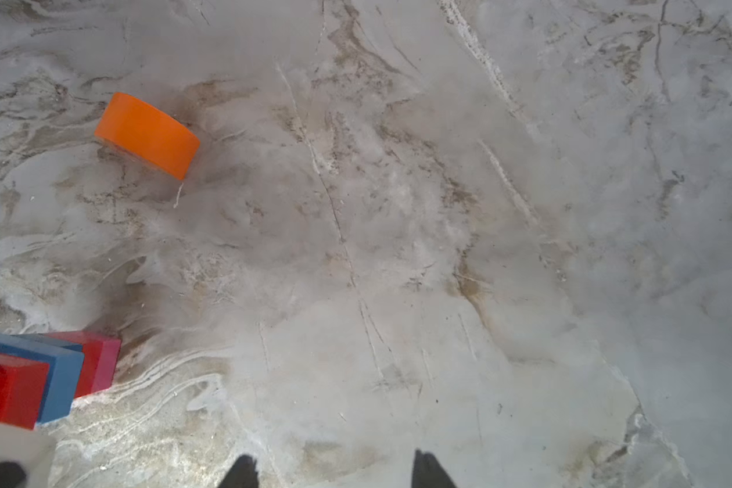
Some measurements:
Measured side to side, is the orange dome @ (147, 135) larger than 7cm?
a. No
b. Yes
a
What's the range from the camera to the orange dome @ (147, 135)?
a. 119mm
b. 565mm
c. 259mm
c
